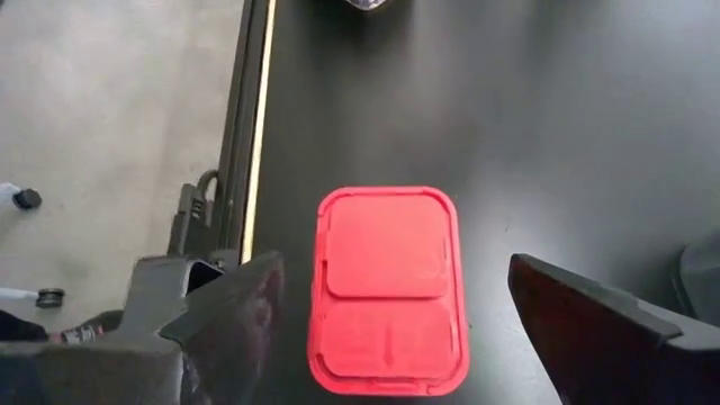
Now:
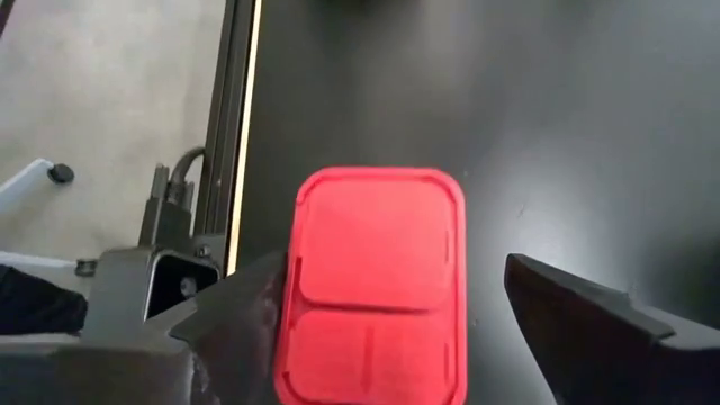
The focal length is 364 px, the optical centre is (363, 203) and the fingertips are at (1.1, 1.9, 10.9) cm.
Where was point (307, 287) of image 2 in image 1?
[334, 284]
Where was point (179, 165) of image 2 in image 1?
[199, 185]
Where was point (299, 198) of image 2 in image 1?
[320, 211]
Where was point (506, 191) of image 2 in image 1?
[491, 210]
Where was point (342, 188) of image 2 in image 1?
[357, 202]
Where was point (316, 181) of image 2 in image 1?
[335, 197]
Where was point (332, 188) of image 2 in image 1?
[349, 203]
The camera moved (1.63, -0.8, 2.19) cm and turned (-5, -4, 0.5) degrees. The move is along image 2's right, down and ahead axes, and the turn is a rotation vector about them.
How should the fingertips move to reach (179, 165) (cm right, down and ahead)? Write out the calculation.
Same point in image 1: (199, 185)
Lens distortion: small
Corrected for the turn = (199, 185) rotated by (5, 4, -0.5) degrees = (227, 155)
Disparity in x = 227 − 179 = 48 px
Pixels from centre = 227 − 363 = -136 px
Depth = (focal length × move right − pixels from centre × move ahead) ÷ disparity = (364 × 1.63 − (-136) × 2.19) ÷ 48 = (593.32 − (-297.84)) ÷ 48 = 891.16 ÷ 48 = 18.6 cm
Right of the camera = (x − centre x) × depth ÷ focal length = (179 − 363) × 18.6 ÷ 364 = -9.4 cm
Down from the camera = (y − centre y) × depth ÷ focal length = (165 − 203) × 18.6 ÷ 364 = -1.9 cm
Offset = (right, down, depth) − fingertips = (-9.4, -1.9, 18.6) − (1.1, 1.9, 10.9) = (-10.5, -3.8, 7.7) cm
If I closed now, would that point be between the fingertips? no
